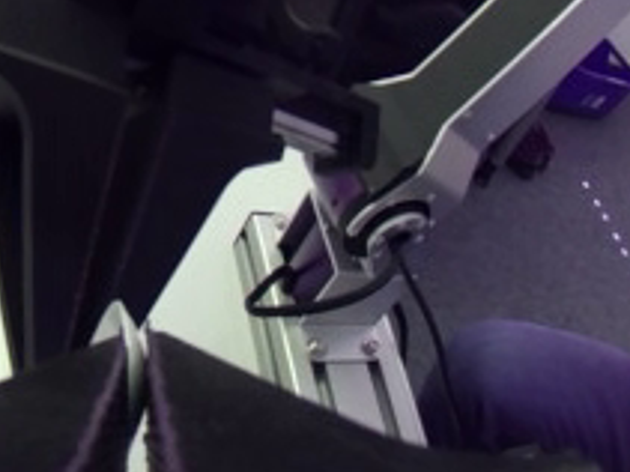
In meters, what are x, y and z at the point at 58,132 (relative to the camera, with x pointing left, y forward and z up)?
(0.049, 0.122, 0.020)

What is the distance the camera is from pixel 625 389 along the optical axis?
0.806m

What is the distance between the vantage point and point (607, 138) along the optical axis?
107.47 inches

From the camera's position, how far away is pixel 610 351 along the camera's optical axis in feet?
2.792

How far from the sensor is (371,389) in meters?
0.413

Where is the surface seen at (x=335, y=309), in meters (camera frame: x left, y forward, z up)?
(-0.013, 0.393, -0.042)

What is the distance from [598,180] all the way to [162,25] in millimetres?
2556

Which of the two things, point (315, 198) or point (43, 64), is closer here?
point (43, 64)

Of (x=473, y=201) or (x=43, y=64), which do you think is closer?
(x=43, y=64)

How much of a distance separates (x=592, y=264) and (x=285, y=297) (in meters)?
1.860

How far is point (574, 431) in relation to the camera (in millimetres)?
769

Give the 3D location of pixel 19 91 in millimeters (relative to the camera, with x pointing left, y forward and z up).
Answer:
(55, 116, 27)

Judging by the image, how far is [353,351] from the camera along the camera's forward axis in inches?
16.58

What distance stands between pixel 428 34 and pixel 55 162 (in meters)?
1.094

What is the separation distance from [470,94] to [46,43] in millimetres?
266

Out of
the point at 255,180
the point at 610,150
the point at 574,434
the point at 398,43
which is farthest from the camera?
the point at 610,150

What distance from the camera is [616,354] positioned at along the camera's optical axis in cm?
85.0

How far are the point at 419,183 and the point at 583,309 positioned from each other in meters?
1.717

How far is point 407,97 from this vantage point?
1.204ft

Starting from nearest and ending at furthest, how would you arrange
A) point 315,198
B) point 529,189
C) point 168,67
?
point 168,67 < point 315,198 < point 529,189

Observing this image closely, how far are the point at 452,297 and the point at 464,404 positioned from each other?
0.895m

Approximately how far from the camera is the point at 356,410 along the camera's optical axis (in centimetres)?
39.7

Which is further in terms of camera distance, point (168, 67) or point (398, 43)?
point (398, 43)
